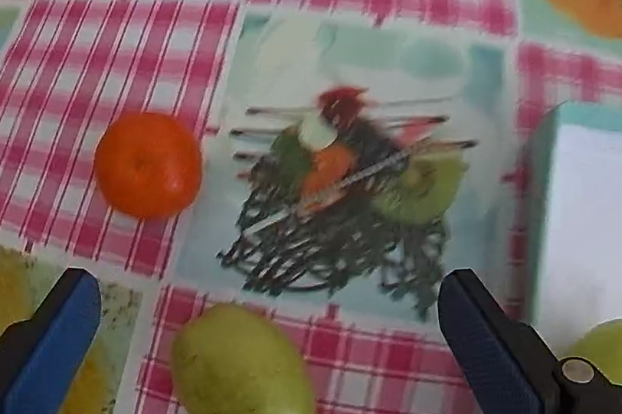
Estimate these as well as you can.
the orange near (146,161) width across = 3.7 cm
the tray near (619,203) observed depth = 14.7 cm
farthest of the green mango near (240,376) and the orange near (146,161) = the orange
